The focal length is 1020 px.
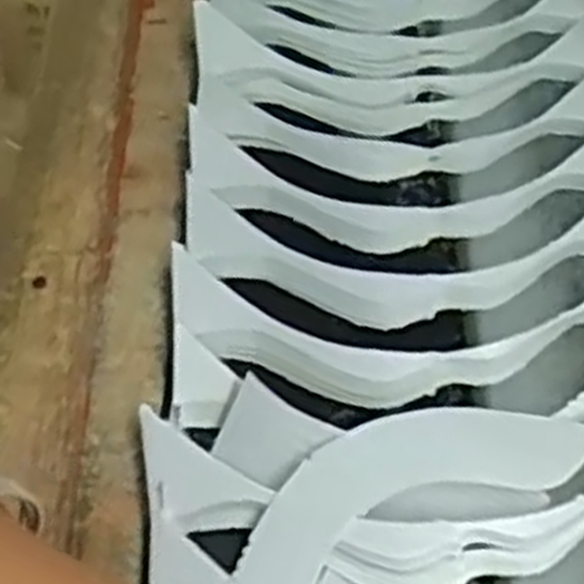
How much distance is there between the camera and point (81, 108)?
0.481 meters

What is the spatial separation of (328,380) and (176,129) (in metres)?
0.171

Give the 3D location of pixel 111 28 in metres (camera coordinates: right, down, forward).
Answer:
(-0.092, -0.135, 0.510)

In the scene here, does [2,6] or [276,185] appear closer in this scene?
[276,185]

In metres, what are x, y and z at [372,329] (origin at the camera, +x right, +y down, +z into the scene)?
(0.035, 0.016, 0.450)

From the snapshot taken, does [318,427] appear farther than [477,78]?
No

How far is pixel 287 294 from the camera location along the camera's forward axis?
46.4cm

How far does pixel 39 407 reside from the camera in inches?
15.78

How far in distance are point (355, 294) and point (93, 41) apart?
0.190m

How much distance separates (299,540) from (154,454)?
6.6 centimetres

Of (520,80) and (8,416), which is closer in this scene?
(8,416)

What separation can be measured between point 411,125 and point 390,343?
14.0 cm

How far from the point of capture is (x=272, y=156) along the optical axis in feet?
1.637

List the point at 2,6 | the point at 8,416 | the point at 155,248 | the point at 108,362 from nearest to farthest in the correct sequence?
the point at 8,416, the point at 108,362, the point at 155,248, the point at 2,6

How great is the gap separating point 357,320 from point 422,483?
90 mm

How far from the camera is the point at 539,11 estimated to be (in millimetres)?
562

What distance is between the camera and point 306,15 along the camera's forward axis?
0.557 meters

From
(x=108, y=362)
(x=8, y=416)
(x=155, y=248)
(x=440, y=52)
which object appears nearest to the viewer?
(x=8, y=416)

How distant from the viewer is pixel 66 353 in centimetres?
41.8

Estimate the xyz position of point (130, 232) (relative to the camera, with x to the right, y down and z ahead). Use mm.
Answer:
(-79, -29, 494)

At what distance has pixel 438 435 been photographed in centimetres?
40.1

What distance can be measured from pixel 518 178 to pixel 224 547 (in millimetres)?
229

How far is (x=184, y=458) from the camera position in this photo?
0.406 meters
